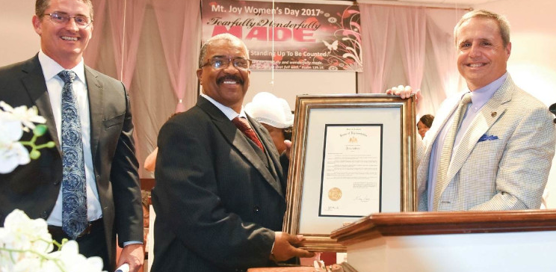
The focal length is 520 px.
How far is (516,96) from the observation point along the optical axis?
201cm

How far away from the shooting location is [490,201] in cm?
181

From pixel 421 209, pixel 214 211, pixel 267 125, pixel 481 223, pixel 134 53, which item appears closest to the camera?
pixel 481 223

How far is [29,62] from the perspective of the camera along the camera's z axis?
215 centimetres

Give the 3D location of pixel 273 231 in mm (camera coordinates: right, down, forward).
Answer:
(-15, 343, 1892)

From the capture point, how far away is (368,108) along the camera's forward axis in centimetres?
204

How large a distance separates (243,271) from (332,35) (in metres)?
6.13

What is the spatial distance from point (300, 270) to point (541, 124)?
1143mm

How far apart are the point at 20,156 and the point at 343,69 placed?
725cm

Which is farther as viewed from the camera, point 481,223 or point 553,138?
point 553,138

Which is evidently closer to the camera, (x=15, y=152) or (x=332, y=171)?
(x=15, y=152)

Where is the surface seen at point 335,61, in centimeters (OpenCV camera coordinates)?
(83, -108, 760)

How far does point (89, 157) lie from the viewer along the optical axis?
2120mm

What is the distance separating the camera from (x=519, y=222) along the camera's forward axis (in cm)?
90

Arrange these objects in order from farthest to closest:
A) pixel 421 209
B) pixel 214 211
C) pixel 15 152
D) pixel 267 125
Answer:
pixel 267 125, pixel 421 209, pixel 214 211, pixel 15 152

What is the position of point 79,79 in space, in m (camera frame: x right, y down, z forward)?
(-0.85, -0.24, 2.23)

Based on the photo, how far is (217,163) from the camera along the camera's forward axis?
1980mm

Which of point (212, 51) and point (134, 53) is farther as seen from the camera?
point (134, 53)

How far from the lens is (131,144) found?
2.35 metres

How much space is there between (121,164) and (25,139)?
43 centimetres

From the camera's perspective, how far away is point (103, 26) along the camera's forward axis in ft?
23.7

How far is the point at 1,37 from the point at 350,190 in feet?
20.0

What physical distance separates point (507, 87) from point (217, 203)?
121cm
